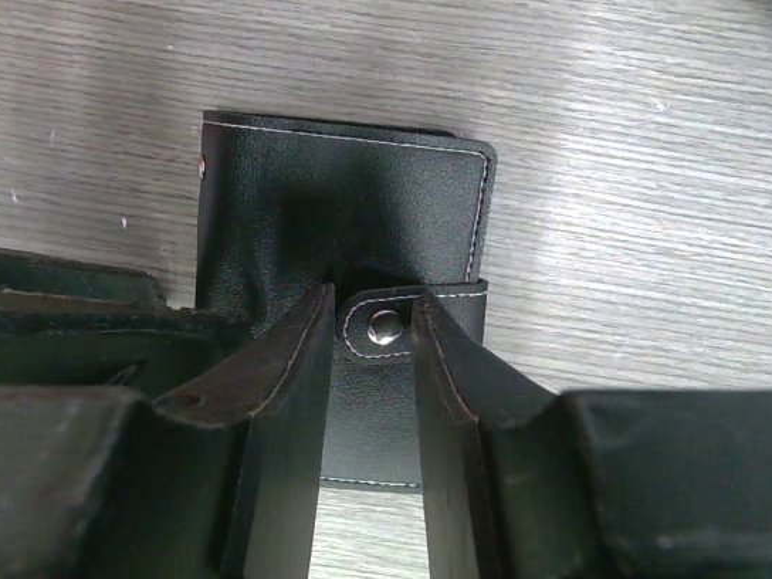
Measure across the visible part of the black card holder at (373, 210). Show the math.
True size ≈ 10.5 cm
Edge pixels: (325, 479), (350, 124)
Apparent size = √((350 − 325)² + (479 − 124)²) = 356 px
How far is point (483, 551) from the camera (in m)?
0.062
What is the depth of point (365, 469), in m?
0.167
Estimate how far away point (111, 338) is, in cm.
10.7
